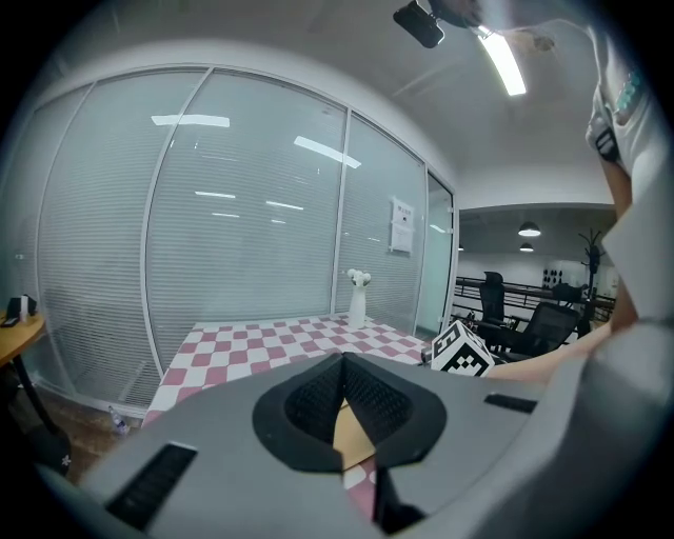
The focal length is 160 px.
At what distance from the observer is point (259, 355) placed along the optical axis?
1.628ft

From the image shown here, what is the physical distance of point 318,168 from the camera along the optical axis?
913 mm

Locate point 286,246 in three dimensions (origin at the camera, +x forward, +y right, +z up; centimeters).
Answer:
(87.5, -30.2, 14.2)

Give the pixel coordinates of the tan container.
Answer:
[353,443]

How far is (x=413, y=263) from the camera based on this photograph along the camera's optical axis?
4.970ft

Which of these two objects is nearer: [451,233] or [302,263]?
[302,263]

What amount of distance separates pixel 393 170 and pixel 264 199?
1.14m

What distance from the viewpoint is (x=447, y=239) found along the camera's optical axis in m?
1.99

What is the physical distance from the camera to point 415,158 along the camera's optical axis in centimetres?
142.7

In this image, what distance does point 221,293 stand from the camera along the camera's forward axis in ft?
2.33

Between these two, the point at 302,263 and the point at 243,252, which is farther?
the point at 302,263

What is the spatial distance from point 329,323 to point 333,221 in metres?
0.64

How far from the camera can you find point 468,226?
4.26 metres

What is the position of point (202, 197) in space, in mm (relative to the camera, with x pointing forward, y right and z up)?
(608, -688, 374)

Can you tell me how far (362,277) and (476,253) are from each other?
5275 millimetres

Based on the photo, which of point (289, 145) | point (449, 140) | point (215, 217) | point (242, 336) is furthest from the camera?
point (449, 140)

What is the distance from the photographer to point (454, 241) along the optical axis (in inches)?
79.87

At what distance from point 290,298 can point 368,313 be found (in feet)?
2.12
